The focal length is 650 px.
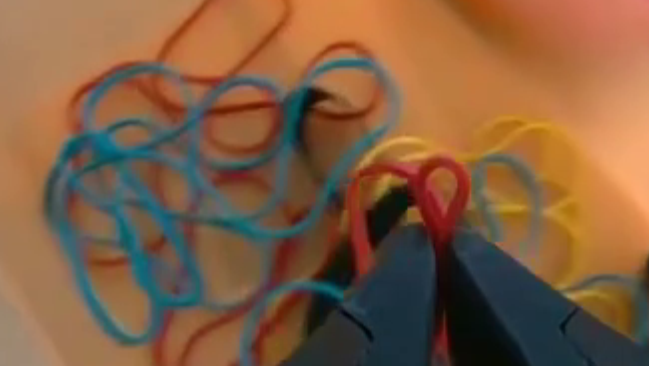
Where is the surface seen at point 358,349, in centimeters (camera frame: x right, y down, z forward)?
(0.4, 1.7, 6.7)

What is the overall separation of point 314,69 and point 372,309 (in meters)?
0.181

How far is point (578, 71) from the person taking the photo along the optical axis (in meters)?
0.241

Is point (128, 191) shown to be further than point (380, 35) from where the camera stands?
No

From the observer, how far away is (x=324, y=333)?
0.071 meters

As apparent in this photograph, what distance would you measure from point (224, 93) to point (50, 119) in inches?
2.42

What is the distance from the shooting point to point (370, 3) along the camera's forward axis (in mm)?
262

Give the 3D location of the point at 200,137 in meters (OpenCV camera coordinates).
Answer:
(-0.043, -0.017, 0.237)

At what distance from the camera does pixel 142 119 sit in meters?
0.240

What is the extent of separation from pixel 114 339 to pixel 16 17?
0.131 meters

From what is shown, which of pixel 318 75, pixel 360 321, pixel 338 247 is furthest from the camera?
pixel 318 75

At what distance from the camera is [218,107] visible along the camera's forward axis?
0.786 ft

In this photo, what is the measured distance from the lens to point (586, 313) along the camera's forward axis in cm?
7.4

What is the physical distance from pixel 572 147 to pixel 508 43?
0.049 meters

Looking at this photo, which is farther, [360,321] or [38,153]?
[38,153]

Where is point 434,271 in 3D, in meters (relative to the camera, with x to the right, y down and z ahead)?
(0.015, 0.012, 0.089)

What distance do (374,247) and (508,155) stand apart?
0.224ft

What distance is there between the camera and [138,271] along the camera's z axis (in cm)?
21.9

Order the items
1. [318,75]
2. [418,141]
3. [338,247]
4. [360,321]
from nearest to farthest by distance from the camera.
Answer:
1. [360,321]
2. [338,247]
3. [418,141]
4. [318,75]

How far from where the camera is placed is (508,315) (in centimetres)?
7.4

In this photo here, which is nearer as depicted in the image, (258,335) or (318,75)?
(258,335)

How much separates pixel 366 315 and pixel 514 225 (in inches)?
6.40

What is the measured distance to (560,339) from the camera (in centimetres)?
6.7
